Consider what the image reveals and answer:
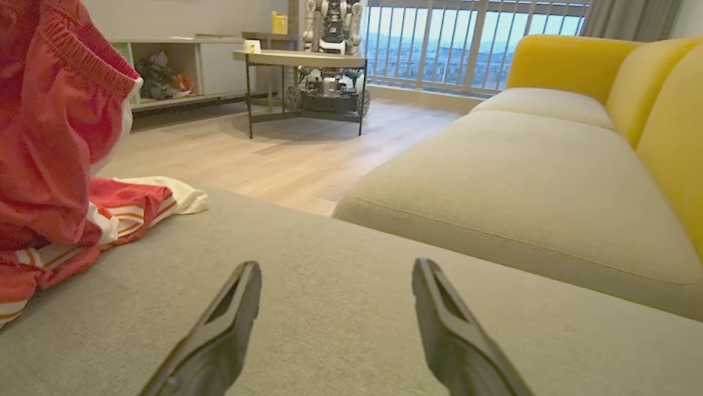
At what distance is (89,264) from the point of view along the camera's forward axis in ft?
1.056

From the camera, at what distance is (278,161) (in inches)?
76.42

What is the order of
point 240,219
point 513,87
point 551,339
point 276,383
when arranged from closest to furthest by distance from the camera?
point 276,383, point 551,339, point 240,219, point 513,87

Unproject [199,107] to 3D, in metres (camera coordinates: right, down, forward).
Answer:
(-1.219, -0.720, 3.061)

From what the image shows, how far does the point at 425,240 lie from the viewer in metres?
0.603

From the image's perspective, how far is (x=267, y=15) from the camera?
11.332 feet

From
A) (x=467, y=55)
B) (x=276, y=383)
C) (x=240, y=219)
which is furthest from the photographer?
(x=467, y=55)

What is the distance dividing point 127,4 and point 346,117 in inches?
60.58

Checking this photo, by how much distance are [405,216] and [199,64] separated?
237.8 cm

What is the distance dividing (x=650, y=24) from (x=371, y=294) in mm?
3692

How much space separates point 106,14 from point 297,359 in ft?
9.020

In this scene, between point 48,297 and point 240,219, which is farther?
point 240,219

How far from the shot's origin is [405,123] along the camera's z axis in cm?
301.7

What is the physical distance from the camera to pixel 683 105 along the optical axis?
3.257 ft

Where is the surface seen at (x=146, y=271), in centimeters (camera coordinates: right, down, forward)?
(-18.6, 6.6, 32.6)

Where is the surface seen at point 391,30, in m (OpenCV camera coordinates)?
(0.410, -1.736, 4.175)

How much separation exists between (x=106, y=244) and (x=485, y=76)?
3.992 metres

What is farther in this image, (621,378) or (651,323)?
(651,323)

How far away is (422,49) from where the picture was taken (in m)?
4.071

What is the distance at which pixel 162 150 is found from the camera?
77.38 inches

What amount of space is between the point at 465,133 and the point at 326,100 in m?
2.099

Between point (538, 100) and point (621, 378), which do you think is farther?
point (538, 100)

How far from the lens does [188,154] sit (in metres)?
1.927
